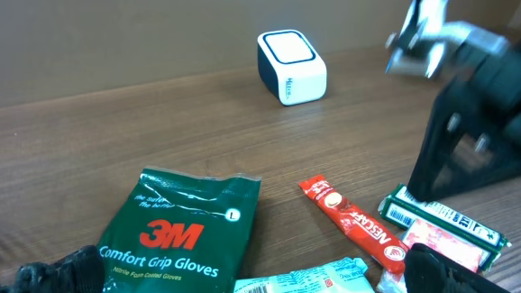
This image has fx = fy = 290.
Toward which side of the frame must the small white box @ (289, 62) be moved to get to the green packet @ (174, 242)? Say left or right. Answer: left
If the robot picked up the green packet @ (174, 242) and carried it to the small white box @ (289, 62), would that object end up farther from the camera or closer to it than where it started? Answer: farther
Is the small white box @ (289, 62) wider than 0.05 metres in width? Answer: yes
